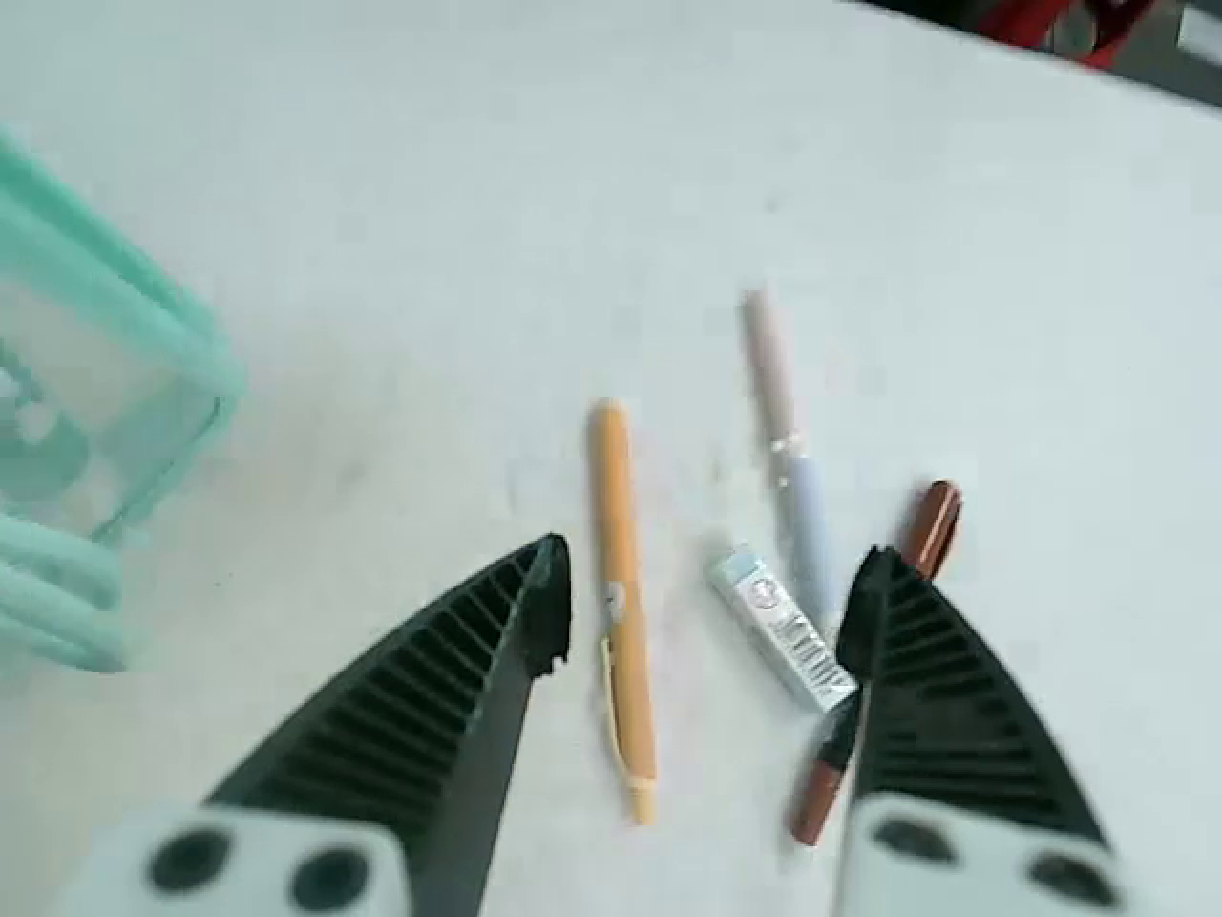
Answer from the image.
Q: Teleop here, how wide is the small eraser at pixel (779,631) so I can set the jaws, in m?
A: approx. 0.020 m
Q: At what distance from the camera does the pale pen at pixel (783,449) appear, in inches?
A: approx. 13.2 in
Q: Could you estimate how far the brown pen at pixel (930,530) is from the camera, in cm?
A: approx. 32.9 cm
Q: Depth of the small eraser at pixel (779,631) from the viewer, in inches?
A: approx. 11.7 in
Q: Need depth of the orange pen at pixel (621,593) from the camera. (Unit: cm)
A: approx. 30.1 cm
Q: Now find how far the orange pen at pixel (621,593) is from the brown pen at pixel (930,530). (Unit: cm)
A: approx. 12.3 cm
